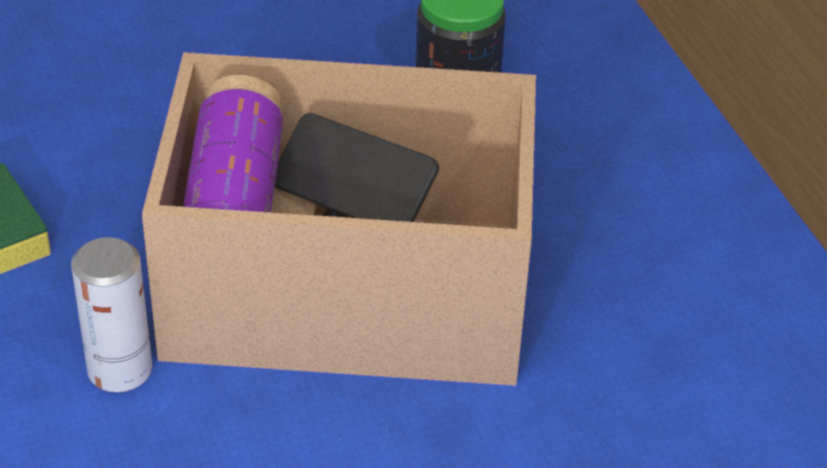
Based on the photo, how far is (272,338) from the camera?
1.454 metres

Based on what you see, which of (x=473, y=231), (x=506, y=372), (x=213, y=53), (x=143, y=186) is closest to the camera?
(x=473, y=231)

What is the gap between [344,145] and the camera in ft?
4.786

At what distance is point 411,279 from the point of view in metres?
1.394

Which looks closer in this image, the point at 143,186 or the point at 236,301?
the point at 236,301

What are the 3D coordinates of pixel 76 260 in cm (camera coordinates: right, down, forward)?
(-26.2, 2.1, 137.6)

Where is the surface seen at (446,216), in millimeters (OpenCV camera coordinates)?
(30, -15, 1606)

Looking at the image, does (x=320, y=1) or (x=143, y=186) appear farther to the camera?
(x=320, y=1)

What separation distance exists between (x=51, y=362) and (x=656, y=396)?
0.505 meters

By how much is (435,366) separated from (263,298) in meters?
0.156

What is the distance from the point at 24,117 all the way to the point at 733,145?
68.1 centimetres

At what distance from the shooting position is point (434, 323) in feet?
4.684

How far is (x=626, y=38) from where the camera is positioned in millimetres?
1814

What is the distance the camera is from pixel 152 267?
140.5cm

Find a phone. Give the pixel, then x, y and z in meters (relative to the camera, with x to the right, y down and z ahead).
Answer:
(354, 172), at (-0.048, -0.051, 1.445)

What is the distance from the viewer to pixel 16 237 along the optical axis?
1.534 meters

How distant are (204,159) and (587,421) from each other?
0.377 metres

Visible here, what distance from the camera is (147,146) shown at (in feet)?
5.495

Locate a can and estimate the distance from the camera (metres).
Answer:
[112,314], 1.387 metres
